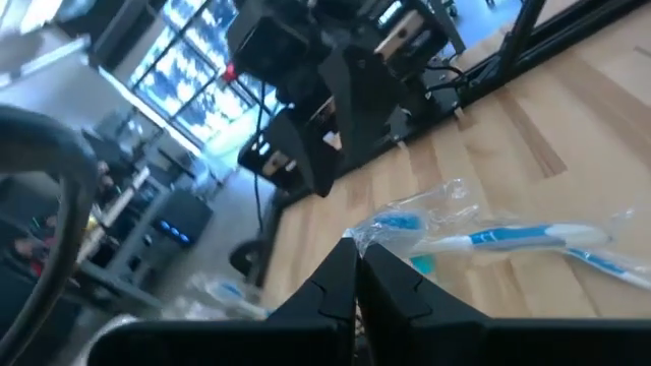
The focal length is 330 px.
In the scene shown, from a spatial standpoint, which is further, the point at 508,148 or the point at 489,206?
the point at 508,148

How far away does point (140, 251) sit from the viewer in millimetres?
3397

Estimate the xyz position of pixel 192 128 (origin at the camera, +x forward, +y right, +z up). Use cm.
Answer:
(481.1, -197.2, 84.5)

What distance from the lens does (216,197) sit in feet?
13.231

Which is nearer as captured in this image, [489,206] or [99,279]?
[489,206]

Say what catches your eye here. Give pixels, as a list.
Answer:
- wrapped toothbrush (399, 222)

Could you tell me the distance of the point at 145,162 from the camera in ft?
12.852

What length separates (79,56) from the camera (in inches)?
170.22

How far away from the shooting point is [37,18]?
3.583 meters

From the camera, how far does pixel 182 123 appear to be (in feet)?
15.655

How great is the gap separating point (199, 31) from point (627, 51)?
471.8 cm

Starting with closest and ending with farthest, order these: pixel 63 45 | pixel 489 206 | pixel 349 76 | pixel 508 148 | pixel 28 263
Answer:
pixel 349 76
pixel 489 206
pixel 508 148
pixel 28 263
pixel 63 45

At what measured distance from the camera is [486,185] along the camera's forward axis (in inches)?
16.00

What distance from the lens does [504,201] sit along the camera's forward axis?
37.6cm

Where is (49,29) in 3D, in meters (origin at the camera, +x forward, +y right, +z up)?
(4.036, -3.439, 1.934)

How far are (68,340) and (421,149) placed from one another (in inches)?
199.23

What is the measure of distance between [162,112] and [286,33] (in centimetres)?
509.4

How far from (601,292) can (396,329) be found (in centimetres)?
29.0
